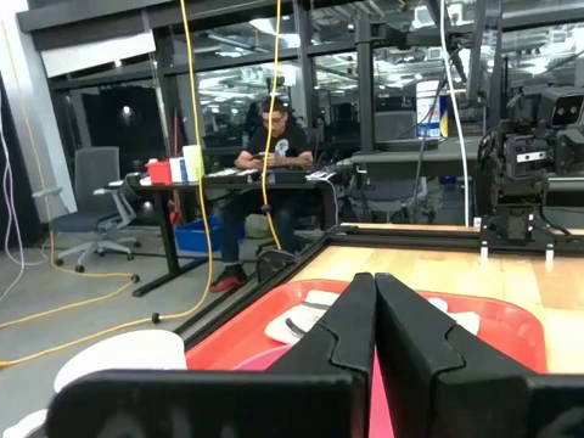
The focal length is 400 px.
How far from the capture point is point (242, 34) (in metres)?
3.718

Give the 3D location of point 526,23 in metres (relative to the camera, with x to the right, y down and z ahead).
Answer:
(1.917, -1.604, 3.022)

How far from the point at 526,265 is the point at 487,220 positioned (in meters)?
0.167

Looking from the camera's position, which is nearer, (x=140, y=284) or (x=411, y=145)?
(x=411, y=145)

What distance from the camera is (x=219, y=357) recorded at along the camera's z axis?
1.479 ft

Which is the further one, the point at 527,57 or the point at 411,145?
the point at 527,57

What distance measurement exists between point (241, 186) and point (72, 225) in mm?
2058

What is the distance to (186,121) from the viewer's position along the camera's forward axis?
3956mm

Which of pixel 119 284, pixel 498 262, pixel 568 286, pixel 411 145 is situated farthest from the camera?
pixel 119 284

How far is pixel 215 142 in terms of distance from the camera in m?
4.017

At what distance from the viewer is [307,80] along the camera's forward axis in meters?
3.509

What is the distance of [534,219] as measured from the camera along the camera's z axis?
2.184 feet

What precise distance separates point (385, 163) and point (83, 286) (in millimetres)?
2678

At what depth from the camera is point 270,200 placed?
2.411 metres

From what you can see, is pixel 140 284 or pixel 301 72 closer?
pixel 140 284

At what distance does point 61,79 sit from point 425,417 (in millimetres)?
5054

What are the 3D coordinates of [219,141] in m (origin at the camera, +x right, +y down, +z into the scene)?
(-0.702, -0.765, 4.004)

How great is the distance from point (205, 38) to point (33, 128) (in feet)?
6.171

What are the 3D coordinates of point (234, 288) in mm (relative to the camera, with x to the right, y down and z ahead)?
(-367, 456, 2613)

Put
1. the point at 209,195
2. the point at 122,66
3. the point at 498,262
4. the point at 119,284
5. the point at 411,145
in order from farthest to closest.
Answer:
the point at 122,66 → the point at 119,284 → the point at 209,195 → the point at 411,145 → the point at 498,262

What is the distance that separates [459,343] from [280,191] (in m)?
2.297

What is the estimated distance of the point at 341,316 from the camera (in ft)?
0.246

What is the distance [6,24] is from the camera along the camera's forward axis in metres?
3.965
